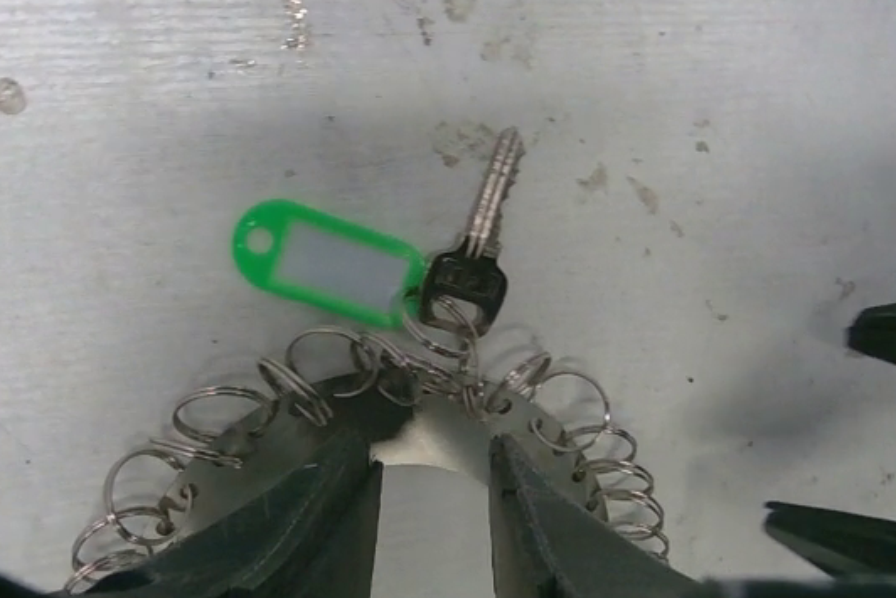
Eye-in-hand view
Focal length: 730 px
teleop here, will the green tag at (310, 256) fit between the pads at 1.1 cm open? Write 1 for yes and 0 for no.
0
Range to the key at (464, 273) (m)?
~0.185 m
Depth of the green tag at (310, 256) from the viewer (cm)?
~17.6 cm
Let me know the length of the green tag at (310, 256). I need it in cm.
~4.4 cm
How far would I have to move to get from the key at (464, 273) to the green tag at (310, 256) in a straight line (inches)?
~1.5 in
